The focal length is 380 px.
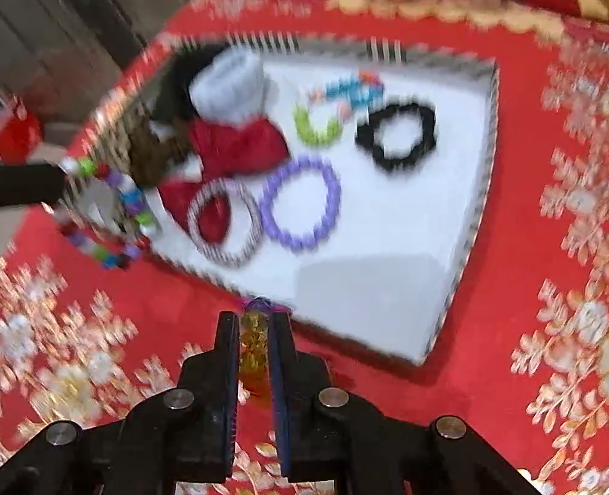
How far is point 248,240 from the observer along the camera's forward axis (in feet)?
0.880

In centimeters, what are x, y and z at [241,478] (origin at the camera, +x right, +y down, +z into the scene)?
(-3.3, 14.1, 19.9)

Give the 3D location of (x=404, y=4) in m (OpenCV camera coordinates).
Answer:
(0.122, -0.266, 0.353)

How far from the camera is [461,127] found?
266mm

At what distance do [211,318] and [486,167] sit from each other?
8.13 inches

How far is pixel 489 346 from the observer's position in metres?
0.202

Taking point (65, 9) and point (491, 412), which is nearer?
point (491, 412)

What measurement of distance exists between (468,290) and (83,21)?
4.294 feet

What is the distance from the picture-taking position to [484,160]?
0.776 ft

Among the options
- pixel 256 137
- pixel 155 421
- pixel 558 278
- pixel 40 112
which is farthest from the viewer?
pixel 40 112

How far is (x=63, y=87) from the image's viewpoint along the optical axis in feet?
4.828

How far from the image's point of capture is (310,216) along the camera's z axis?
0.264 m

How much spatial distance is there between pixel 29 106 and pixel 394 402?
2.650m

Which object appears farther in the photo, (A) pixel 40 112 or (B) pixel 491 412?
(A) pixel 40 112

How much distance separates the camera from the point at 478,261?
0.226m

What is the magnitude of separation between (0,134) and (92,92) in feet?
3.229

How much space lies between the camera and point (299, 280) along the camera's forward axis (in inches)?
9.66

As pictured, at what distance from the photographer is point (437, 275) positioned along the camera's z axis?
0.225 meters

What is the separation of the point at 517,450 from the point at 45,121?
2.733 meters

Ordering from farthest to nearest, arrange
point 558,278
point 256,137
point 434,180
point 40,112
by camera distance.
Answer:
point 40,112 → point 256,137 → point 434,180 → point 558,278

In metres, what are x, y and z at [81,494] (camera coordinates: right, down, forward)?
(-0.042, 0.051, 0.054)

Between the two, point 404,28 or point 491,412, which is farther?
point 404,28

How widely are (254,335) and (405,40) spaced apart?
334 mm
